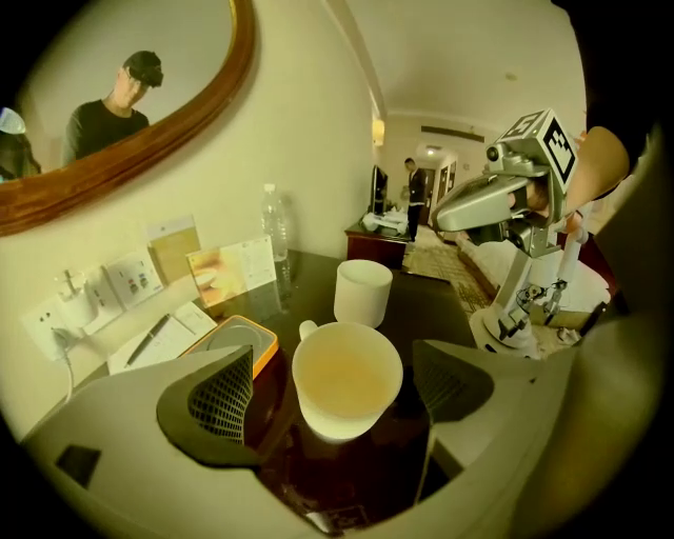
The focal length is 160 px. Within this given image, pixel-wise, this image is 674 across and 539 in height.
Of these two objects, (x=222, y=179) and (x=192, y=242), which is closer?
(x=192, y=242)

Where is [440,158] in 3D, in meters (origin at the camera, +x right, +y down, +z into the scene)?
(2.609, -2.605, 2.971)

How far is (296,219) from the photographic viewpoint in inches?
24.10

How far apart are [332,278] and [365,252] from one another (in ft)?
2.706

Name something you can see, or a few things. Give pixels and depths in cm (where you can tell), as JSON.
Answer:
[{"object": "dark table", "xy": [422, 312], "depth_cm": 28.1}, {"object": "cream cup", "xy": [348, 379]}]

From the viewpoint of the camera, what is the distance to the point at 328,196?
838mm

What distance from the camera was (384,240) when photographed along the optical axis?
41.83 inches

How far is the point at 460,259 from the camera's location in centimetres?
242.8

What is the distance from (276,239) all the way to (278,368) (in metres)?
0.347

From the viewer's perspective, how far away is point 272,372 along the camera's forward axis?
0.569ft

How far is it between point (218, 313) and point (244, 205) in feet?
0.925

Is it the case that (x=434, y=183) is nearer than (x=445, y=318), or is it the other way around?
(x=445, y=318)

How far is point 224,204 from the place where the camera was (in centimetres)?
32.7

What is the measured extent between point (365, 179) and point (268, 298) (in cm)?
173.2

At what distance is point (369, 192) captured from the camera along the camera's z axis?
1.858 m

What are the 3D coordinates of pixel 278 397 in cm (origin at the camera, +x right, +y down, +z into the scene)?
(-6.2, 15.2, 14.6)

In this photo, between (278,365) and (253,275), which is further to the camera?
(253,275)

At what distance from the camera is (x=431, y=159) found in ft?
10.027
